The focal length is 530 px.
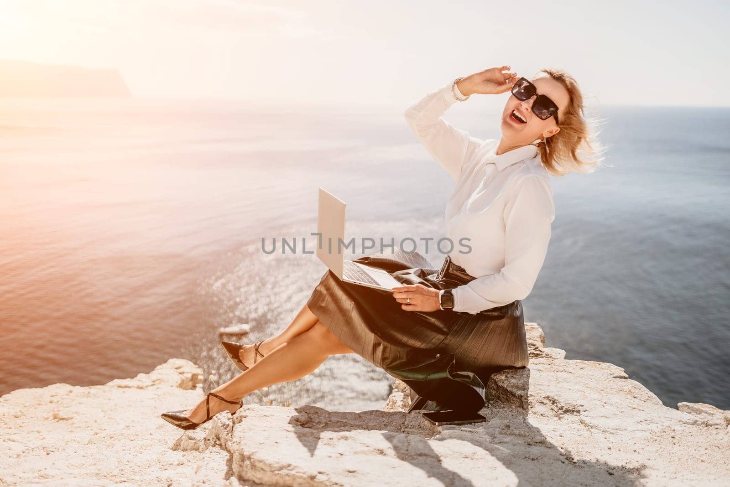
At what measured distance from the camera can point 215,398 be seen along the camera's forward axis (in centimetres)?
251

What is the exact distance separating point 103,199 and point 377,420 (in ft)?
37.6

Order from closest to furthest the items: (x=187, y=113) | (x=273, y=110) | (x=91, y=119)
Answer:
(x=91, y=119)
(x=187, y=113)
(x=273, y=110)

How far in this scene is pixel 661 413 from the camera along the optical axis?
8.20 feet

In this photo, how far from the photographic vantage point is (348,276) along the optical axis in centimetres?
242

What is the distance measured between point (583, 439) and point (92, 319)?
19.4 ft

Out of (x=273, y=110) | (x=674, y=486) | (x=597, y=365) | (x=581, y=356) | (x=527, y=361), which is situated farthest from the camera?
(x=273, y=110)

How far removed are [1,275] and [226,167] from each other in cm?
1085

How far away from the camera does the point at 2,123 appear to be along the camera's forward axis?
90.8 ft

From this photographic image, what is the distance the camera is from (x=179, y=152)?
21.6 meters

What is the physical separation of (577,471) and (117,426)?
2.80 m

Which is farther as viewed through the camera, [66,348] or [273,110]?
[273,110]

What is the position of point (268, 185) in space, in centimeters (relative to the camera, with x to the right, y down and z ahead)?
(-259, -156, 1438)

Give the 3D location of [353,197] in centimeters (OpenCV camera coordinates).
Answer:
(-29, -113, 1316)

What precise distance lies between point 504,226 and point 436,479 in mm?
1074

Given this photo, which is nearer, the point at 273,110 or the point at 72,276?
the point at 72,276

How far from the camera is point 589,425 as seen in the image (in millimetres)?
2352

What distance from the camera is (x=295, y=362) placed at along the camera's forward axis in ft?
8.05

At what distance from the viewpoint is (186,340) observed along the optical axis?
613 cm

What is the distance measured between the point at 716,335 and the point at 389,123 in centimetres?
4282

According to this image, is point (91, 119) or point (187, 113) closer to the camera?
point (91, 119)

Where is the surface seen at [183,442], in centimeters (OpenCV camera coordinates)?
(-88, 96, 257)

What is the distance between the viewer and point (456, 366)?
7.86 ft
